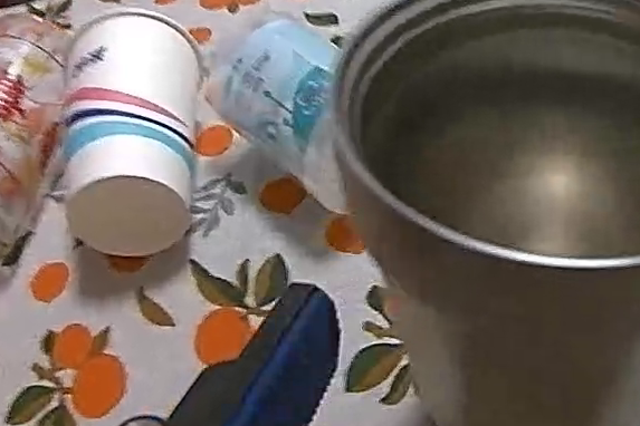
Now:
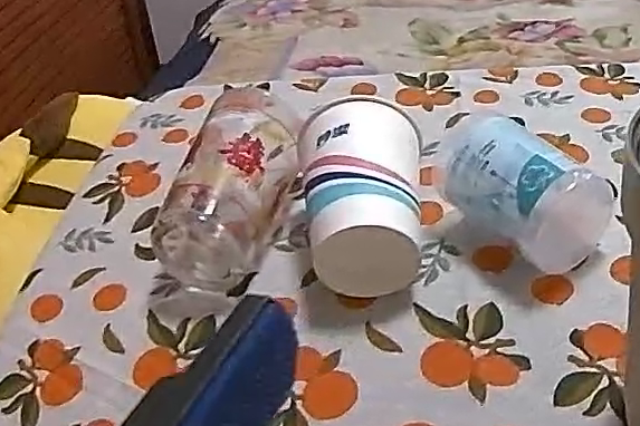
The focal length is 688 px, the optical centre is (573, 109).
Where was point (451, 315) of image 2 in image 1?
[231, 273]
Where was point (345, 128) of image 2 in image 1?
[101, 54]
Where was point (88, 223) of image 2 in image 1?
out of view
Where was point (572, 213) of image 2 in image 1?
hidden
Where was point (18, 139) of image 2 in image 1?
out of view
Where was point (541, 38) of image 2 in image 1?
out of view
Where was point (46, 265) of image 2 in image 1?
out of view
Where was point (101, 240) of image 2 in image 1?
out of view
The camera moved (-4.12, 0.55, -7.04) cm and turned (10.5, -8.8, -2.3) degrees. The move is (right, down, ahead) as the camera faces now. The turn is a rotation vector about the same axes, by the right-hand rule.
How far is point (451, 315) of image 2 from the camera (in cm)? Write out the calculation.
In image 1: (231, 273)
Lens distortion: too large to triangulate
Depth ≈ 30.7 cm
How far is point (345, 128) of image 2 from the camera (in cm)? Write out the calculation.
In image 1: (101, 54)
Lens distortion: too large to triangulate
Depth ≈ 32.8 cm
